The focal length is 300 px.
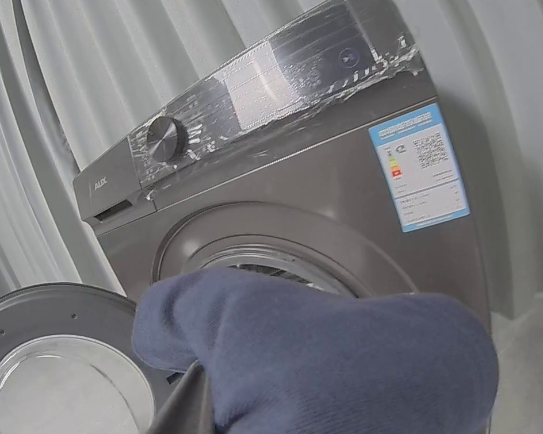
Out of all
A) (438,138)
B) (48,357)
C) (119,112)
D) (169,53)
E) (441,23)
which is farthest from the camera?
(119,112)

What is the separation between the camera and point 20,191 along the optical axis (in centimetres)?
127.2

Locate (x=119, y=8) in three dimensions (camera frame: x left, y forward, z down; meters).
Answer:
(0.537, 0.858, -0.776)

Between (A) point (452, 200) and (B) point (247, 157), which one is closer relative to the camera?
(A) point (452, 200)

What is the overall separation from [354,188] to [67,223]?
142.6cm

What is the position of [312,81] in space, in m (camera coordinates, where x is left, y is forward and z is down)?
(-0.041, 0.271, -0.128)

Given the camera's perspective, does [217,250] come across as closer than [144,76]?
Yes

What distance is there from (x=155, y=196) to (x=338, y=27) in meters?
0.318

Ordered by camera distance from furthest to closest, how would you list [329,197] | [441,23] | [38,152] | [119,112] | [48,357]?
[38,152] → [119,112] → [441,23] → [48,357] → [329,197]

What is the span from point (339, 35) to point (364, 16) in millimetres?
29

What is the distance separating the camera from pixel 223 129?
1.064ft

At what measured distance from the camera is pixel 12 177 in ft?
4.166

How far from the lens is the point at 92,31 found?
2.993 ft

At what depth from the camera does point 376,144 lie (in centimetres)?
27.8

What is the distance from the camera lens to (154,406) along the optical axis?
1.521 ft

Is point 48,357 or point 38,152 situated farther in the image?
point 38,152

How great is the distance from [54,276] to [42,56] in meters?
1.182

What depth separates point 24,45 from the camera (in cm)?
102.8

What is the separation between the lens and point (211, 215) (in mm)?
397

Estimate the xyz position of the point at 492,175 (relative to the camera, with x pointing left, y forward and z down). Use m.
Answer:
(-0.559, 0.674, -0.098)

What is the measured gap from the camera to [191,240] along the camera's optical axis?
433 mm

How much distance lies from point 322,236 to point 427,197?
12.1 centimetres

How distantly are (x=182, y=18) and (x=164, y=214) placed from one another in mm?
742
